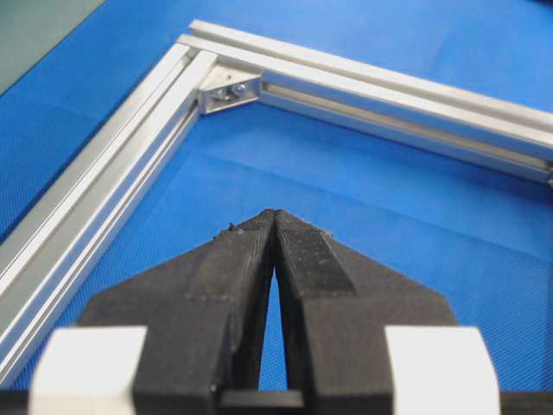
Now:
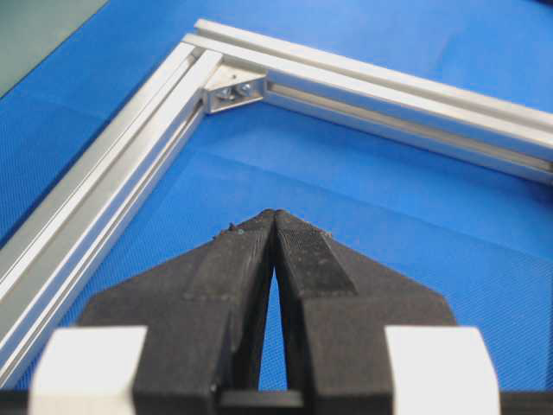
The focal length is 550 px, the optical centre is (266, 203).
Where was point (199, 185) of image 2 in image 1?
[194, 185]
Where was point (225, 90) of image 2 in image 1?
[220, 90]
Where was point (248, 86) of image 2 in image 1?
[243, 86]
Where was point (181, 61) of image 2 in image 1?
[175, 62]
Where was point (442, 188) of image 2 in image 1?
[438, 187]
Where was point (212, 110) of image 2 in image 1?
[207, 110]
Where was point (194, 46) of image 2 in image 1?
[189, 46]
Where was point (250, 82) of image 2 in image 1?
[245, 82]
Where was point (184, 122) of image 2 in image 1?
[179, 122]
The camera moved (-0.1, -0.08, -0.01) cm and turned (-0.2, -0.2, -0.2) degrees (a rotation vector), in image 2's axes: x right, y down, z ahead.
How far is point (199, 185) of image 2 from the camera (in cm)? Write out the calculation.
Match in image 1: (194, 185)
Lens distortion: small
Corrected for the turn = (194, 185) rotated by (0.2, 0.2, 0.2) degrees = (196, 183)
Shift in x = 196 - 199 = -3 px, too small to triangulate
Estimated depth ≈ 29.5 cm
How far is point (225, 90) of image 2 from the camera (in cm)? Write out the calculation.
Match in image 1: (220, 90)
Lens distortion: small
Corrected for the turn = (220, 90) rotated by (0.2, 0.2, 0.2) degrees = (222, 88)
Shift in x = 222 - 225 = -3 px, too small to triangulate
Estimated depth ≈ 31.7 cm
